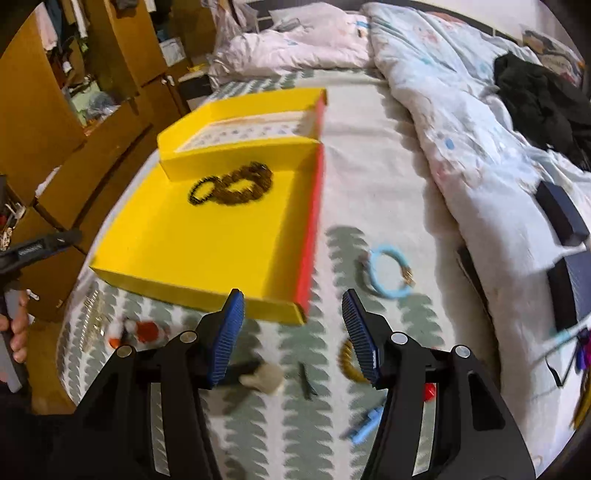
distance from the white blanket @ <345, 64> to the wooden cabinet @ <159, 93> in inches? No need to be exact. 51 inches
